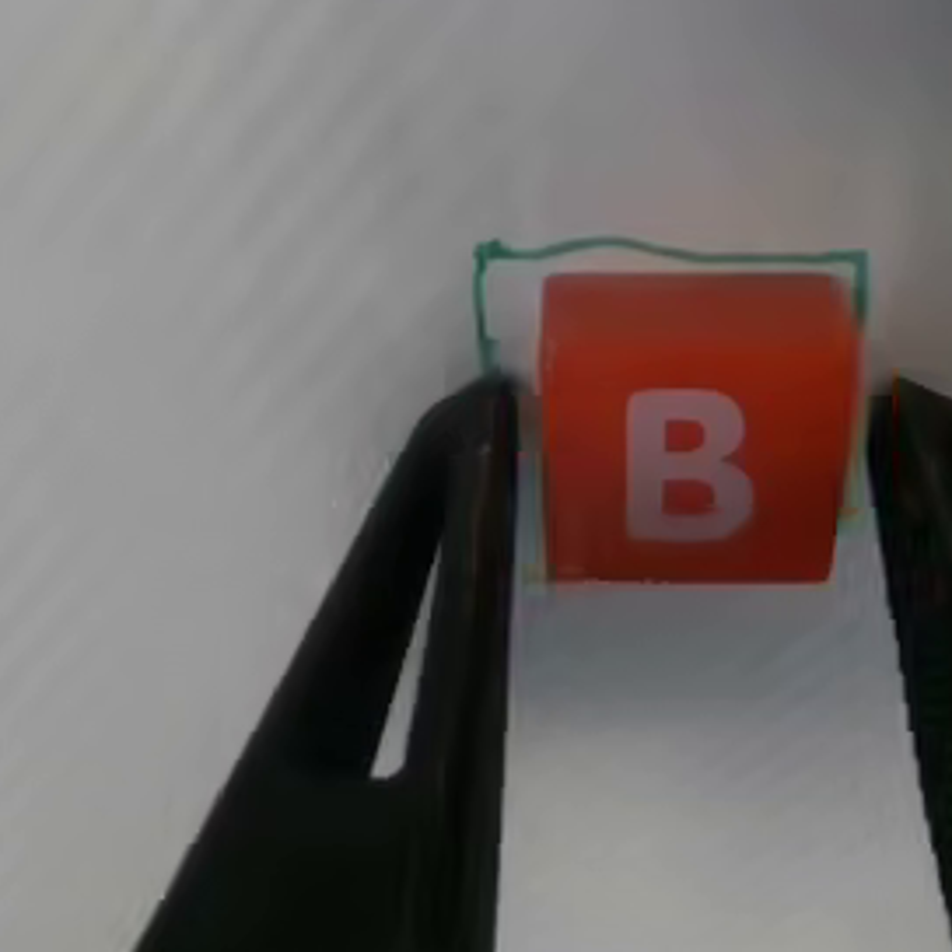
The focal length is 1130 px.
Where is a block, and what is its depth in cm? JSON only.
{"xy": [701, 362], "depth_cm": 10.6}
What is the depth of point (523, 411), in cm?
12.5
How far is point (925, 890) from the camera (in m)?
0.17
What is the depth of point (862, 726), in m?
0.15
